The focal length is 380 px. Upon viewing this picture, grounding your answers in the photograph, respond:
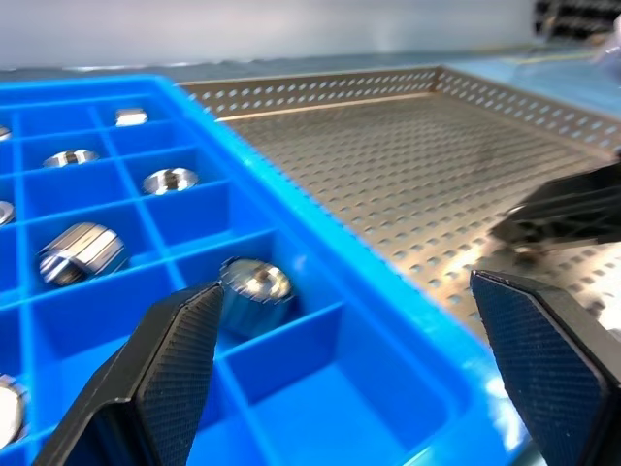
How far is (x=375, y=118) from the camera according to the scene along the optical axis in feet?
1.791

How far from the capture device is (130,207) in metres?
0.207

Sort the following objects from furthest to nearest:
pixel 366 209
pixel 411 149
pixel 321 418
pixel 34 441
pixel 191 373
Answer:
1. pixel 411 149
2. pixel 366 209
3. pixel 321 418
4. pixel 34 441
5. pixel 191 373

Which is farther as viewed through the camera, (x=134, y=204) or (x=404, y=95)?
(x=404, y=95)

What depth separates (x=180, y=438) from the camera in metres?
0.073

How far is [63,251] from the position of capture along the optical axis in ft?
0.593

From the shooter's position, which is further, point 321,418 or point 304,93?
point 304,93

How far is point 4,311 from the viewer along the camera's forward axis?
0.151 m

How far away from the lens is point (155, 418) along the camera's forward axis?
0.211 ft

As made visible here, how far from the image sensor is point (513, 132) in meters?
0.568

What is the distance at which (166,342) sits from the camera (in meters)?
0.070

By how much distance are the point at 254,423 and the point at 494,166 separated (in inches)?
17.45

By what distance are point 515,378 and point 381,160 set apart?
380mm

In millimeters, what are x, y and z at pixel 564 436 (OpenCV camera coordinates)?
(46, 36, 68)

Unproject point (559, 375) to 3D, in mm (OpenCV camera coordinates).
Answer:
(46, 26, 70)

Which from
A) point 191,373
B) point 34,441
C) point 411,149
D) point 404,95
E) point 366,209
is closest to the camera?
point 191,373

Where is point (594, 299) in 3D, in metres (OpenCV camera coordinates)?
(0.216, 0.049, 0.289)

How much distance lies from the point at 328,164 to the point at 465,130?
25.4cm

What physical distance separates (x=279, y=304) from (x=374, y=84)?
521 millimetres

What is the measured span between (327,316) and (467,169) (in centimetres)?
35.2

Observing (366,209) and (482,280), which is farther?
(366,209)

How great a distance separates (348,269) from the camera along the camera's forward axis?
16.0 centimetres
